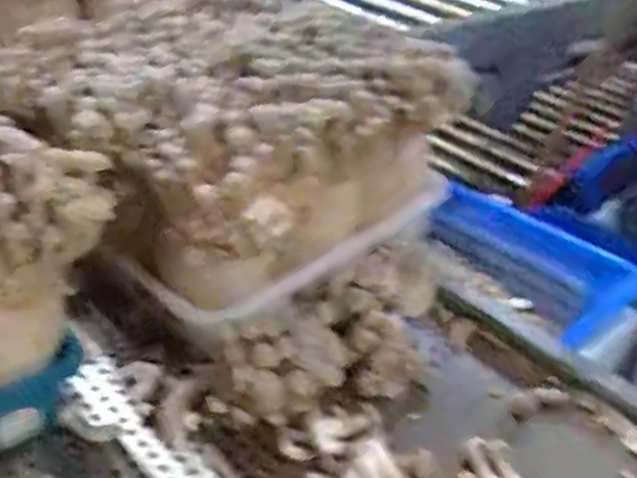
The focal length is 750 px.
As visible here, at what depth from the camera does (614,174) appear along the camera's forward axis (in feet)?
8.442

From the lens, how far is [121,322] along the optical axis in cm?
91.4

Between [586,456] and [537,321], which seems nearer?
[586,456]

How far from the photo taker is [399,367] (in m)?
0.853

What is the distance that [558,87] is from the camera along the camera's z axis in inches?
95.90

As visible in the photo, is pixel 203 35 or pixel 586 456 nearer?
pixel 586 456

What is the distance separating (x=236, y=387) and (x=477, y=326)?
14.89 inches

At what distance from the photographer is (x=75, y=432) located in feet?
2.494

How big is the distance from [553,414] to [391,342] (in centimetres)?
19.7

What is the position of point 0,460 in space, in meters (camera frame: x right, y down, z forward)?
(-0.310, 0.216, 0.714)

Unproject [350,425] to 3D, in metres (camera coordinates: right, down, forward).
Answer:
(0.033, 0.194, 0.787)

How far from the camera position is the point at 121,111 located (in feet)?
2.671

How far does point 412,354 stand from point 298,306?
0.151 m

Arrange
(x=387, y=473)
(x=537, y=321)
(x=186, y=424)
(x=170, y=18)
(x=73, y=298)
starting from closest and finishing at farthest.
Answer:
1. (x=387, y=473)
2. (x=186, y=424)
3. (x=73, y=298)
4. (x=170, y=18)
5. (x=537, y=321)

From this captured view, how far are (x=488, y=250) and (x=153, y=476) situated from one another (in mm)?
1105

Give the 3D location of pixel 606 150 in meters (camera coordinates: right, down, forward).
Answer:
(0.968, -0.300, 2.614)

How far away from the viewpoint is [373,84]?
0.890 m

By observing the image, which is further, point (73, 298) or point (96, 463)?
point (73, 298)

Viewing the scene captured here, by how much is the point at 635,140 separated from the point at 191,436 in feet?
7.356

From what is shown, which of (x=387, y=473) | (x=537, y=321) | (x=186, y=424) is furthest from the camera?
(x=537, y=321)

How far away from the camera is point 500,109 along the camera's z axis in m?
2.431

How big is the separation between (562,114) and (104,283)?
1902mm

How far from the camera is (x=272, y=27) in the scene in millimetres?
1004
